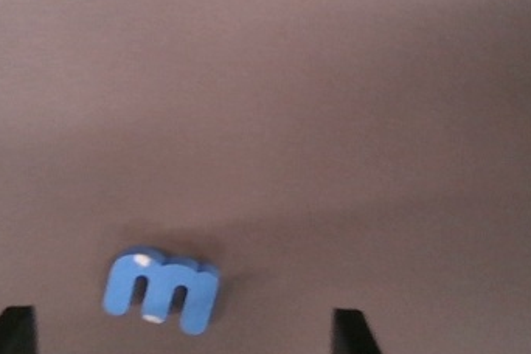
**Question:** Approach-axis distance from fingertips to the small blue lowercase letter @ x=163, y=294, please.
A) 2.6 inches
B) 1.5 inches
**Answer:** B) 1.5 inches

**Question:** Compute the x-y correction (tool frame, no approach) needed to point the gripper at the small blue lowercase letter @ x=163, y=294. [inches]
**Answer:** 0.3 inches left, then 0.1 inches up

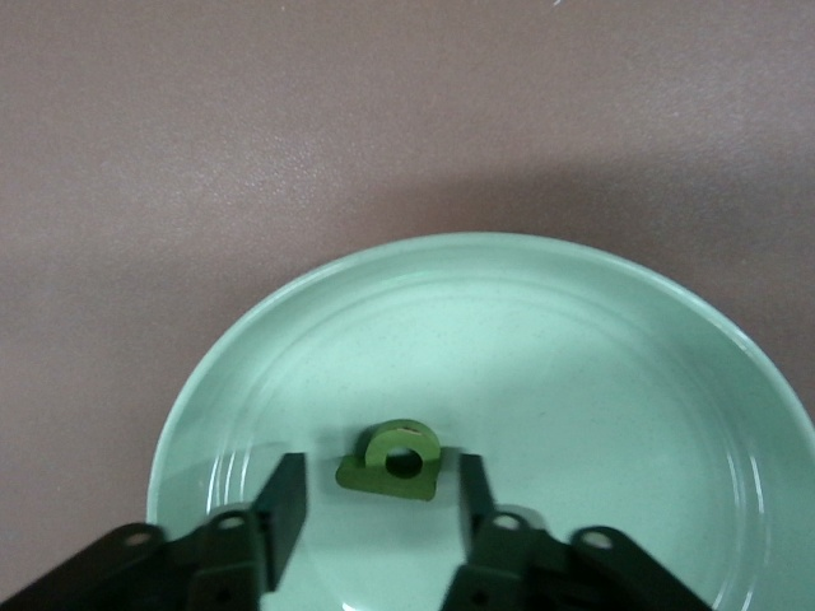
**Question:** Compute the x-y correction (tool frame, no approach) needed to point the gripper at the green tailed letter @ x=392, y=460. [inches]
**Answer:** 0.2 inches right, then 0.6 inches up

